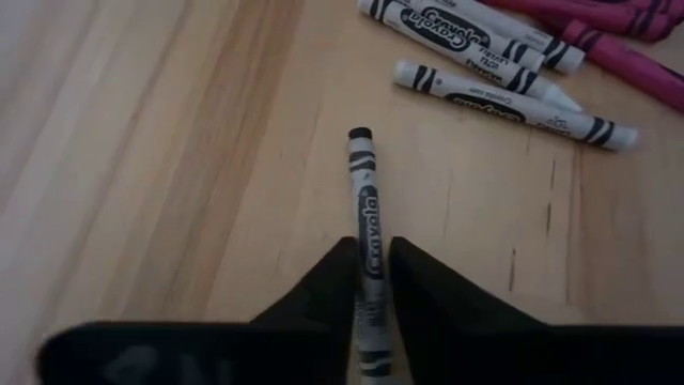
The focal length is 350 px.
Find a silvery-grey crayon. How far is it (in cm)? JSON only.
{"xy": [471, 94], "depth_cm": 9.3}
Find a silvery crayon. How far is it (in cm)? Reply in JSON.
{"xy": [374, 340], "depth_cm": 8.3}
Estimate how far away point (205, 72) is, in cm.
11.1
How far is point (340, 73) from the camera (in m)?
0.10
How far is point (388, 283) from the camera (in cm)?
8.7
